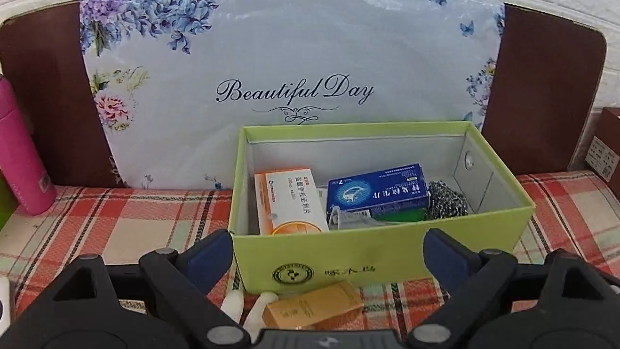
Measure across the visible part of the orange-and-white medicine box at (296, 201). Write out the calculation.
True span ≈ 6.6 cm
Edge pixels: (256, 205), (320, 199)
Apparent span = √((320 - 256)² + (205 - 199)²) = 64 px
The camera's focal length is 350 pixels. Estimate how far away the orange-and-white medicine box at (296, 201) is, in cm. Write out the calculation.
Depth = focal length × true span / apparent span = 350 × 6.6 / 64 = 36.1 cm
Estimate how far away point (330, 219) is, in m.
0.363
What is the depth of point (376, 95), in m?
0.390
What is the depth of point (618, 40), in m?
0.397
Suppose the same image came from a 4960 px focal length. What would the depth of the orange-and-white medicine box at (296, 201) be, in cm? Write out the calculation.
Depth = focal length × true span / apparent span = 4960 × 6.6 / 64 = 511.5 cm
